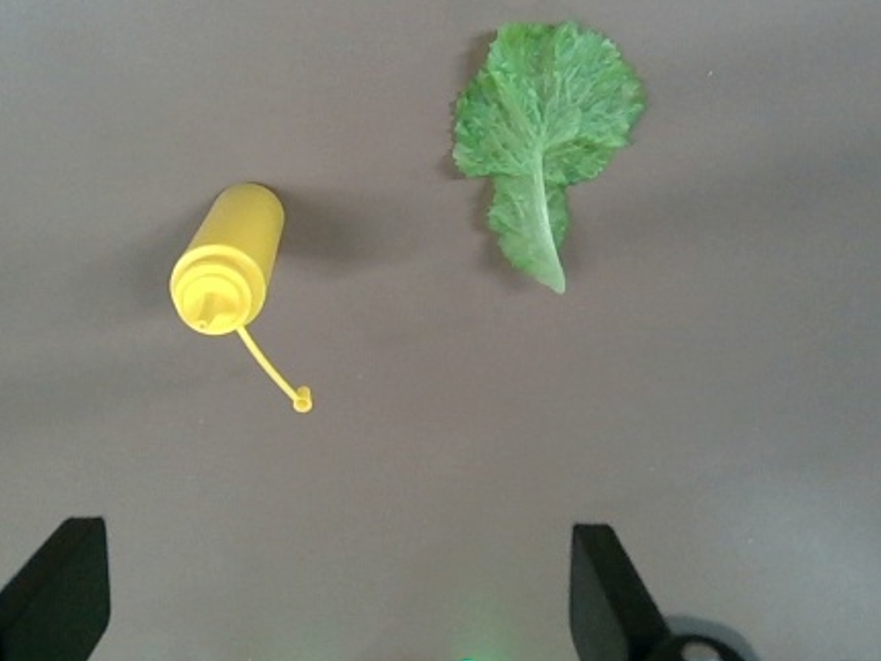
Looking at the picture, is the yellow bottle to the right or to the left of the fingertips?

Left

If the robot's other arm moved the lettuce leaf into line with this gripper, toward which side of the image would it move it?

Left

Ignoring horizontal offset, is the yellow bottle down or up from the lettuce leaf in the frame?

Down

